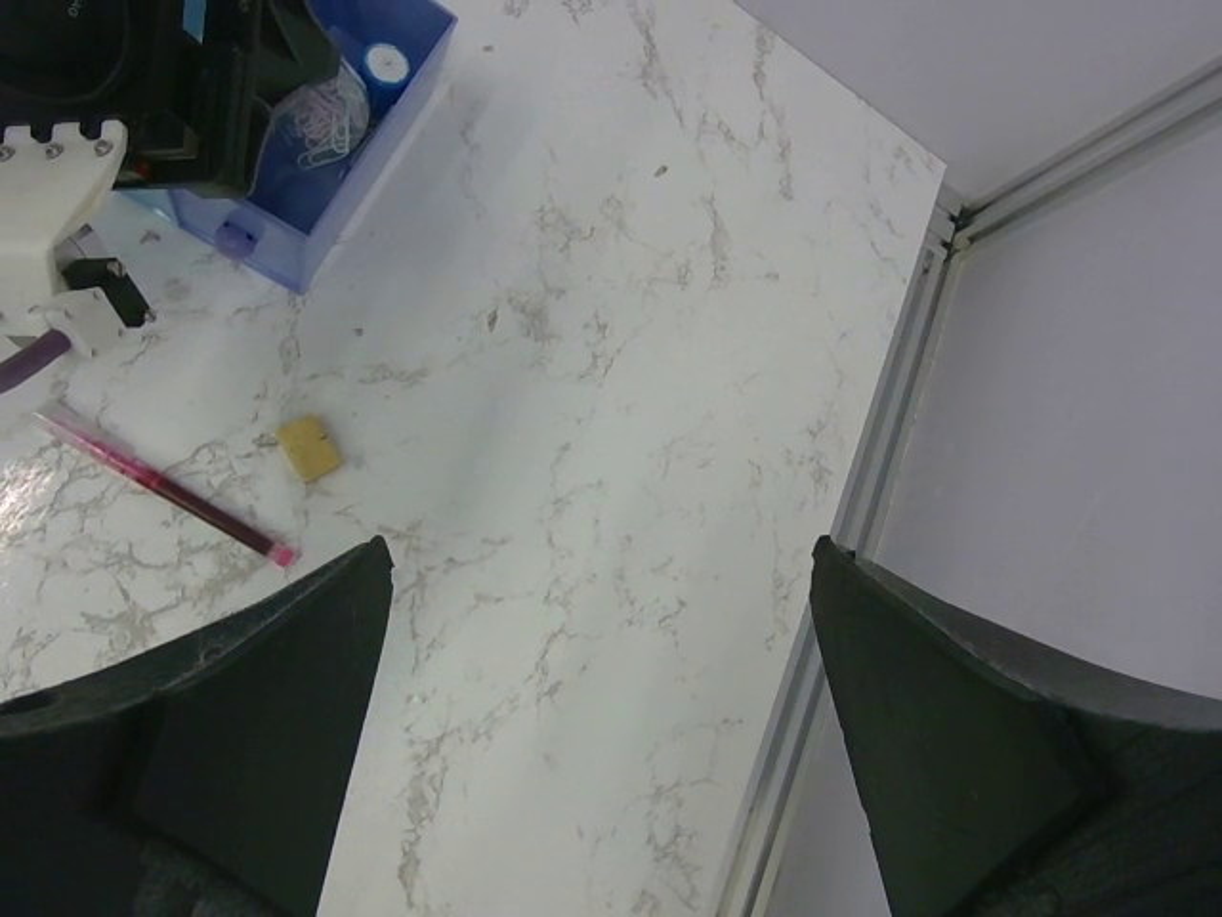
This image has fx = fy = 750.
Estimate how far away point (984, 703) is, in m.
0.081
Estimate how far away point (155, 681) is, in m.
0.083
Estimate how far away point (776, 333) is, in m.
0.546
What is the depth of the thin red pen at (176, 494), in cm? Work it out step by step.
Physical size ≈ 14.2 cm
Edge pixels: (42, 409), (287, 564)
Size in the image = √((287 − 42)² + (564 − 409)²) = 290 px
Depth = focal length × physical size / size in the image = 750 × 14.2 / 290 = 36.7 cm
